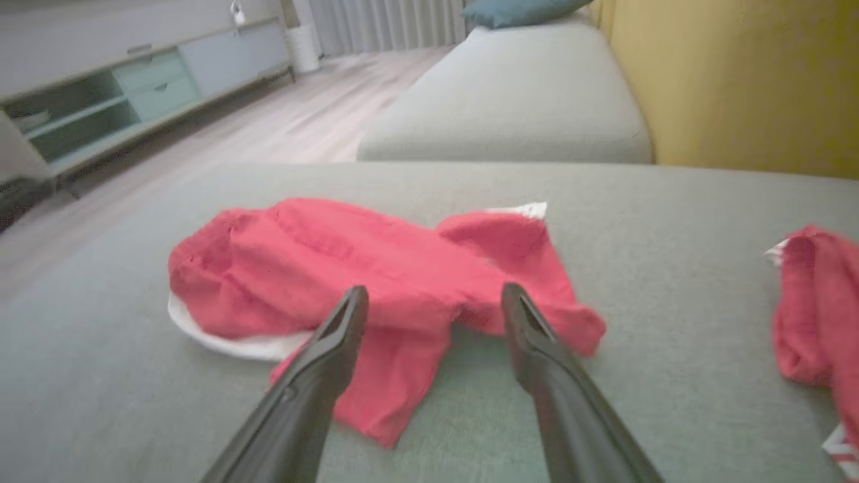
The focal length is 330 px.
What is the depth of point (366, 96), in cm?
217.8
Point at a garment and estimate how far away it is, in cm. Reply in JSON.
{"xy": [266, 267], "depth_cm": 22.9}
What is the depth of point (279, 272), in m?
0.222
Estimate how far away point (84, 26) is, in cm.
170.2
